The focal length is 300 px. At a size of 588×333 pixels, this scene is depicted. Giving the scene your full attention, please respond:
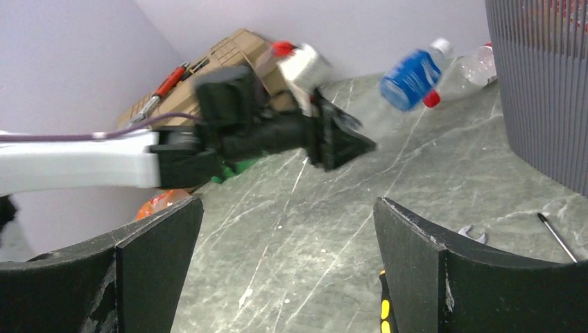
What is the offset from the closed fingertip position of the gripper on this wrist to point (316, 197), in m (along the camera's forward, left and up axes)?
(0.424, -0.038, -0.042)

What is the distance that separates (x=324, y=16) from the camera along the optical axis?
702mm

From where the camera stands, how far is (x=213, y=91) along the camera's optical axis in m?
0.333

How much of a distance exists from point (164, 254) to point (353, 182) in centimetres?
46.9

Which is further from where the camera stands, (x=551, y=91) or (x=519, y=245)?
(x=519, y=245)

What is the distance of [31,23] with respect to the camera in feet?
2.282

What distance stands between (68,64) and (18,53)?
0.093m

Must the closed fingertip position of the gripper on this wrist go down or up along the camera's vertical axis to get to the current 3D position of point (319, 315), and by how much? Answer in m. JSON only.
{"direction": "down", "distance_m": 0.192}

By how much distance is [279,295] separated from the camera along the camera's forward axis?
18.59 inches

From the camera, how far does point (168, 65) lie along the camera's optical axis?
0.968m

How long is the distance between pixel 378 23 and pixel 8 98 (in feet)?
2.743

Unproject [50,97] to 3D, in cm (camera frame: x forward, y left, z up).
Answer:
(72.0, 60.1, 16.4)

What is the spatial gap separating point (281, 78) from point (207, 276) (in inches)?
17.98

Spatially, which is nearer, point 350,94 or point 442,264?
point 442,264

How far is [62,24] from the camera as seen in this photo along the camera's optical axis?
2.439 feet

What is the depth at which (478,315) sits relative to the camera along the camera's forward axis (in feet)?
0.207

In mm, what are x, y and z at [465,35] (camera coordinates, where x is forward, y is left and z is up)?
(613, -342, 267)

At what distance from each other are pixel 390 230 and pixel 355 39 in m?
0.684

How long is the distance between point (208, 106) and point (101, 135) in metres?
0.131

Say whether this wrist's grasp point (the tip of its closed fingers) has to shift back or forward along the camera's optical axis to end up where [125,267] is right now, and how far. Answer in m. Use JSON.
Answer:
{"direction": "back", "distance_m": 0.065}

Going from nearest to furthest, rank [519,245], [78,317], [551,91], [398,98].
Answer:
[78,317]
[551,91]
[519,245]
[398,98]

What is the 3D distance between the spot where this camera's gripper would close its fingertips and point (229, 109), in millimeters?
225

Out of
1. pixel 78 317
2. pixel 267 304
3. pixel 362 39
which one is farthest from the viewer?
pixel 362 39

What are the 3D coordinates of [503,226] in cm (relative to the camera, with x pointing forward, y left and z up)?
(38.3, -26.2, -7.9)

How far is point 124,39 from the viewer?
2.826ft

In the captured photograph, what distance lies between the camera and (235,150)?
37.7 cm

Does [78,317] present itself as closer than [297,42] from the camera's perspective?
Yes
